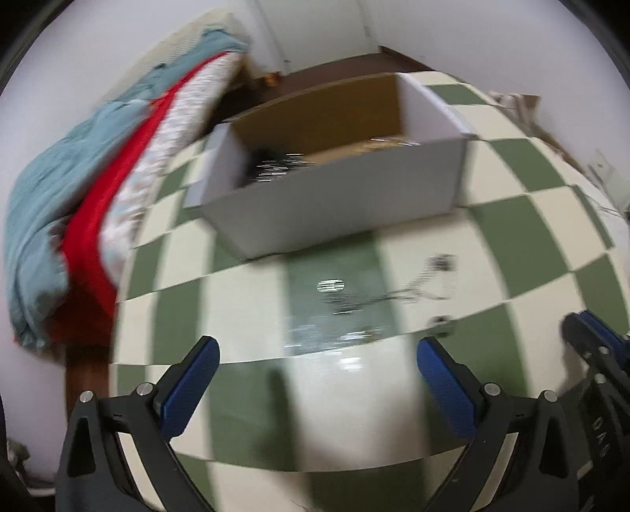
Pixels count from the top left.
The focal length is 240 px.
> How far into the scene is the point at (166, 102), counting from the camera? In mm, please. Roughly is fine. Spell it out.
five hundred seventy-seven millimetres
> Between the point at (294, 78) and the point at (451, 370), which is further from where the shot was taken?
the point at (294, 78)
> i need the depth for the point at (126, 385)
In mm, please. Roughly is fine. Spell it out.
one hundred sixty-nine millimetres
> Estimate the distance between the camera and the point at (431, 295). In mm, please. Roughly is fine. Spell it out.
one hundred thirty-seven millimetres
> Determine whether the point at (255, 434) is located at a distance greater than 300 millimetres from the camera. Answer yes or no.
no
